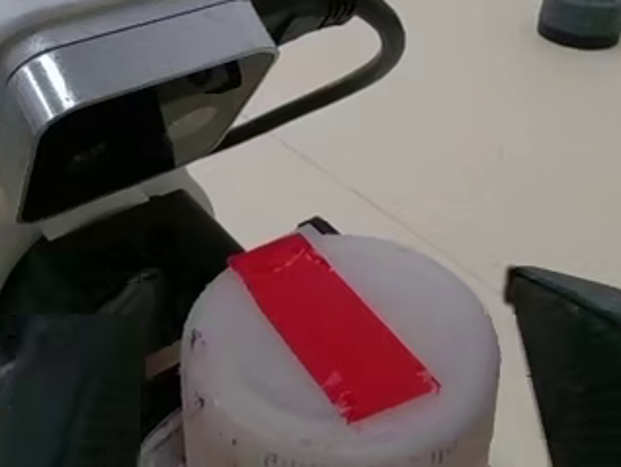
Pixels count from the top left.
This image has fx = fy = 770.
what is distance of point column 276, row 366 to the camera
1) 90 mm
2) 157 mm
-> 1
dist point column 338, row 313 to the cap @ column 338, row 399?
1) 13 mm
2) 41 mm
3) 74 mm
4) 23 mm
-> 1
Camera-to-cap @ column 338, row 399 range?
1) 30 mm
2) 42 mm
3) 86 mm
4) 60 mm
-> 3
Please tell me the depth of point column 338, row 313 as seen from the camera.
1) 204 mm
2) 95 mm
-> 2
